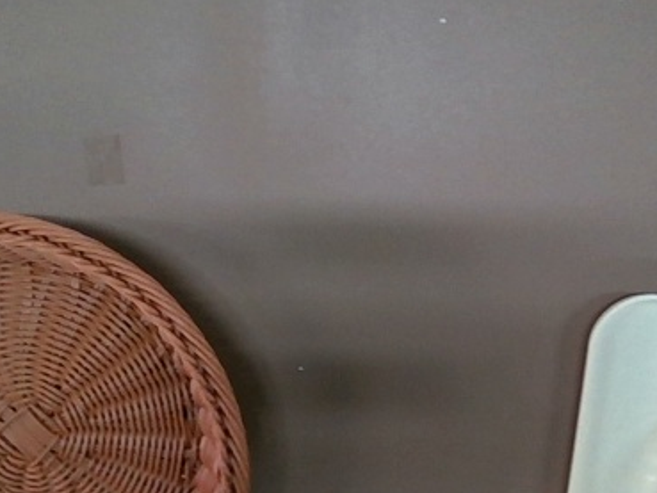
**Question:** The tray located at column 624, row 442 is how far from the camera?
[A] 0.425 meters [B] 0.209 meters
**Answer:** A

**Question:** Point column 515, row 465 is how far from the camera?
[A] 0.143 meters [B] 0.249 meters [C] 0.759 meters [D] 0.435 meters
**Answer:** D

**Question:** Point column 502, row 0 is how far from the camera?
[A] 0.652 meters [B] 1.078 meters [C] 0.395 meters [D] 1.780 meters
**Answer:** C

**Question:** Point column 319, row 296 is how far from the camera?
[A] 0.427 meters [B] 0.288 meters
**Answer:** A

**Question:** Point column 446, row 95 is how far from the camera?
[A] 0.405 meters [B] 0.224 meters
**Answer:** A

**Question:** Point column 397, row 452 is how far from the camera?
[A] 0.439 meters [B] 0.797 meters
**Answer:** A

